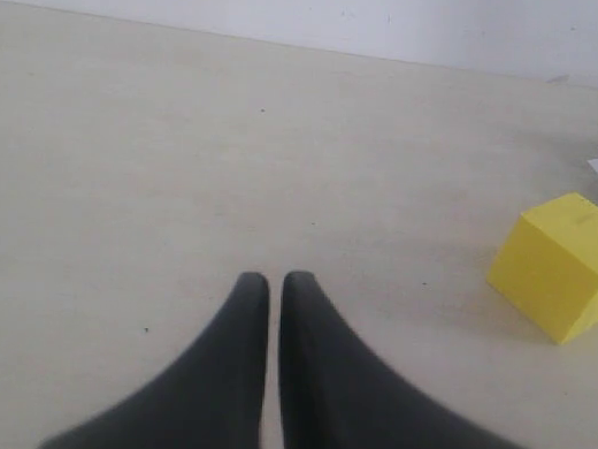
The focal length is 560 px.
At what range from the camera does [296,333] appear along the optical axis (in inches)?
3.57

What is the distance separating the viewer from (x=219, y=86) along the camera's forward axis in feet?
1.821

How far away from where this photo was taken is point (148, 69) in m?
0.561

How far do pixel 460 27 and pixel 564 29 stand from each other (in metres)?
0.116

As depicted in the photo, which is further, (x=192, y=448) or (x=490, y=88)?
(x=490, y=88)

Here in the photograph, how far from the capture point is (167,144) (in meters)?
0.464

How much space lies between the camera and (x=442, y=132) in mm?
552

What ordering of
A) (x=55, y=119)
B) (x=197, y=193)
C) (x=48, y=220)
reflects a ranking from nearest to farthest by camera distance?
1. (x=48, y=220)
2. (x=197, y=193)
3. (x=55, y=119)

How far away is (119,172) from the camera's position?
1.395 feet

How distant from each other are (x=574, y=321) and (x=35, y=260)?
1.066 ft

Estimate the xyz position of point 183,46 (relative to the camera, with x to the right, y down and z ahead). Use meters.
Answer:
(-0.129, -0.198, 0.616)

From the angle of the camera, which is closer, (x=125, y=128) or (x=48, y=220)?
(x=48, y=220)

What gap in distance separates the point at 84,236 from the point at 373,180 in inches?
9.07

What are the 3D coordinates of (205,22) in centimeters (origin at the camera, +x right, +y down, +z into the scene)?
(-11.0, -23.6, 64.6)

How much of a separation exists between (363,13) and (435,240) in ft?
1.084

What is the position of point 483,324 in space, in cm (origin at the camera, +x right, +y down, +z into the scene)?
(11.5, 6.2, 36.5)

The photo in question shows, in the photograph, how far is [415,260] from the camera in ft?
1.314

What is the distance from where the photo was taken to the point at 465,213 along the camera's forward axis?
453 millimetres

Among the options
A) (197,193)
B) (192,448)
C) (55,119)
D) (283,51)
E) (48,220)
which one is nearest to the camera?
(192,448)

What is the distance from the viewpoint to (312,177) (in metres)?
0.458

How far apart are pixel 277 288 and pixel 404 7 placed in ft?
1.949

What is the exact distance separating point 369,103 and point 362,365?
522mm

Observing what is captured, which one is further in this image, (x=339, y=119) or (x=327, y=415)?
(x=339, y=119)
